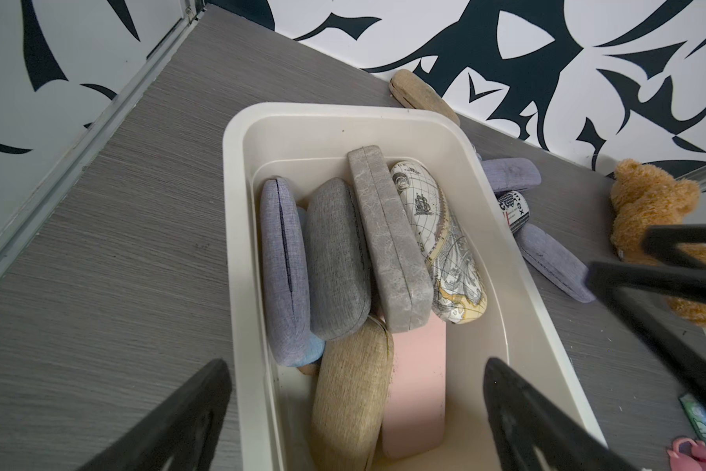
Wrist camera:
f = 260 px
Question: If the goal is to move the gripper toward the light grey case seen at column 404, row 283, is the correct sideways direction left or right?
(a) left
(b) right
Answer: (b) right

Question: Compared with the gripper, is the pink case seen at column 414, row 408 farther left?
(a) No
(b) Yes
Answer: (a) No

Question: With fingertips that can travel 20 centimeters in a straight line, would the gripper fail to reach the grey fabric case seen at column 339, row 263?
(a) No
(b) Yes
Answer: (a) No

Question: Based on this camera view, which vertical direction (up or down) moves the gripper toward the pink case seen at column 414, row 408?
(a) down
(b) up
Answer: (a) down

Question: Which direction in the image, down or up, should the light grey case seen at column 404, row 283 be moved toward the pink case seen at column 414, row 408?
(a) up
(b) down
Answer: (b) down

